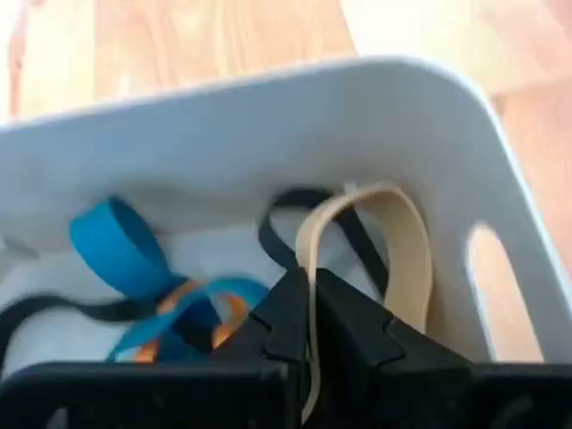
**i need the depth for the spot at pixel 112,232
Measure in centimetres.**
The spot at pixel 112,232 sits 11 centimetres from the camera.

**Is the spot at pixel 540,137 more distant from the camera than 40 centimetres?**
No.

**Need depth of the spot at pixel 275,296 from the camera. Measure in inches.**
The distance from the camera to the spot at pixel 275,296 is 3 inches.

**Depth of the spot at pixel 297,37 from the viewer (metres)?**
From the lens, the spot at pixel 297,37 is about 0.20 metres away.

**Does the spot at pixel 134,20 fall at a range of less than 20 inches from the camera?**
Yes.

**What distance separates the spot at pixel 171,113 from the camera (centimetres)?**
The spot at pixel 171,113 lies at roughly 10 centimetres from the camera.

